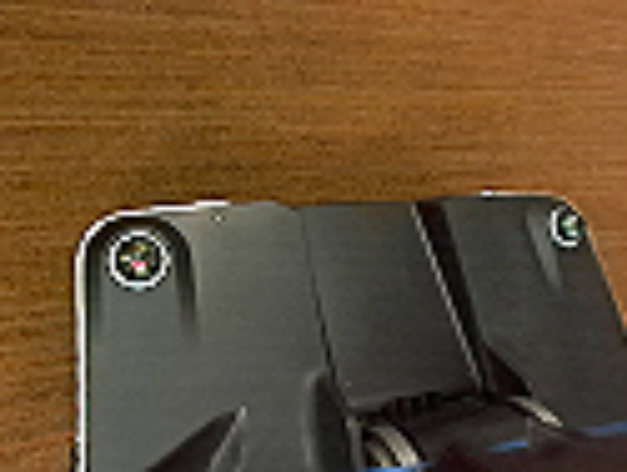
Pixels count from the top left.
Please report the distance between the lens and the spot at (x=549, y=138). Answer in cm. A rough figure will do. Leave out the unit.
99
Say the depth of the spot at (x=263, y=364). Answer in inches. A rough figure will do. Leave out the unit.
17
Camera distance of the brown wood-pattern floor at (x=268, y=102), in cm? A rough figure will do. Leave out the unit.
84
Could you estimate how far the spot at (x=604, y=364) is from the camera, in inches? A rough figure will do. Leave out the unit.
23
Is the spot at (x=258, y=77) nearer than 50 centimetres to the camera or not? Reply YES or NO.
NO.
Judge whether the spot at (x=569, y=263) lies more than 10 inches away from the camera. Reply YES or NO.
YES.
